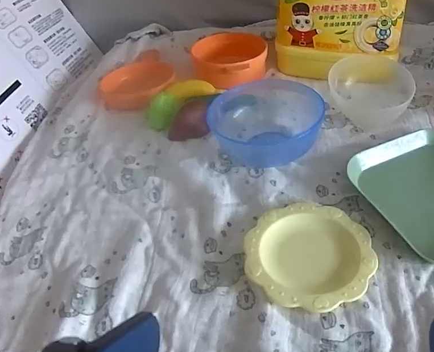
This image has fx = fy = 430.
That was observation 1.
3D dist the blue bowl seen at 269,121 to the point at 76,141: 8.4 inches.
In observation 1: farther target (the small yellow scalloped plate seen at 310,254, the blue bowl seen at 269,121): The blue bowl.
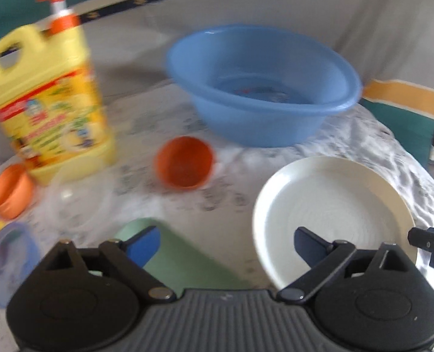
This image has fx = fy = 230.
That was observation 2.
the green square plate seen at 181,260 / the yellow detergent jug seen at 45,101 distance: 9.1 inches.
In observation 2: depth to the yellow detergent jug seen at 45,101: 7.5 inches.
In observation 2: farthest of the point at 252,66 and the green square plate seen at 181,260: The point at 252,66.
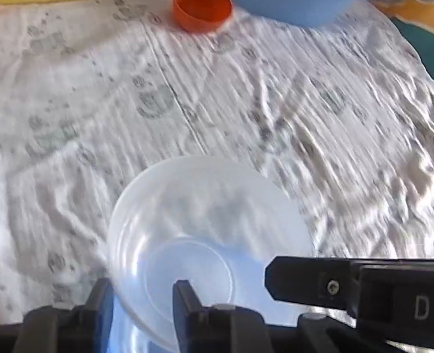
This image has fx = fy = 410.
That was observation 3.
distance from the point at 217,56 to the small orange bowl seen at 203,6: 2.8 inches.
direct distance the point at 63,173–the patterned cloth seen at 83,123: 2.1 inches.
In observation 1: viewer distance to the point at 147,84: 20.0 inches.
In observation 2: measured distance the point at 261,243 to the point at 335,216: 3.6 inches.
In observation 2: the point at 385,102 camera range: 14.0 inches.
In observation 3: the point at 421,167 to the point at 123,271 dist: 13.8 inches.
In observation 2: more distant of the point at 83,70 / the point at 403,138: The point at 403,138.
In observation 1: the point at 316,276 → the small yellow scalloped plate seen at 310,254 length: 0.8 inches.
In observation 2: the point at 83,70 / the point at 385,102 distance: 20.9 inches.
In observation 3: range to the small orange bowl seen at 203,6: 17.1 inches.
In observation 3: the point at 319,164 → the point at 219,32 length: 7.5 inches.
